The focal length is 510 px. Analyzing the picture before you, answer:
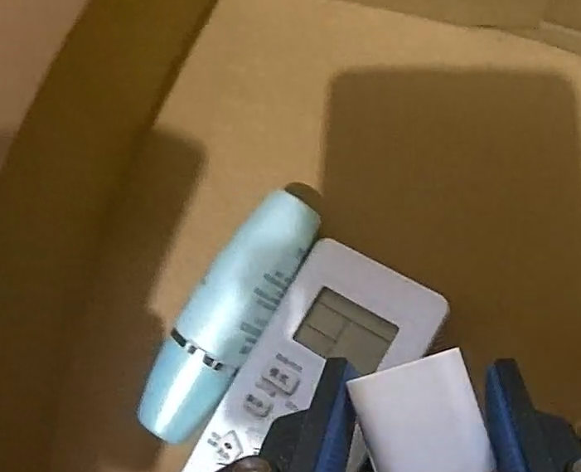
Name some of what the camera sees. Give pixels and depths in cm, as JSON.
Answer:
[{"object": "white charger", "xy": [423, 428], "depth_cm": 10.1}]

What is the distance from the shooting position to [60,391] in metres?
0.188

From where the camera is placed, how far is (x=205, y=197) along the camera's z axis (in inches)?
7.50

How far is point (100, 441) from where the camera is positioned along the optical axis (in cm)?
18.1

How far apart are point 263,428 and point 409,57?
14.1cm

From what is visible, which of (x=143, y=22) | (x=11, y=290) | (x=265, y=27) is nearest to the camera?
(x=11, y=290)

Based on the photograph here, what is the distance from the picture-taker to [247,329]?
0.156m

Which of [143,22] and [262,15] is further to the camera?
[262,15]

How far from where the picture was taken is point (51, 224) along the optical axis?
0.162 m

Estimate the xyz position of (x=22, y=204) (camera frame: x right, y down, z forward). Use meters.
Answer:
(-0.086, -0.010, 0.145)

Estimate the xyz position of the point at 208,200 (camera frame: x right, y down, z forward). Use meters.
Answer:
(-0.031, -0.013, 0.190)

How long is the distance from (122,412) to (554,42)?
21.7 cm

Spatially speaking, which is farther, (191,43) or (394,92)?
(191,43)

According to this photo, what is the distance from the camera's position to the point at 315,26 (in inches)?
7.74

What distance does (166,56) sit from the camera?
194mm

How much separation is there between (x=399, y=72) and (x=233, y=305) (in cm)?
10.4

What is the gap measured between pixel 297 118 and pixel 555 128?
0.096 meters

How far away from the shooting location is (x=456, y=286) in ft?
0.523
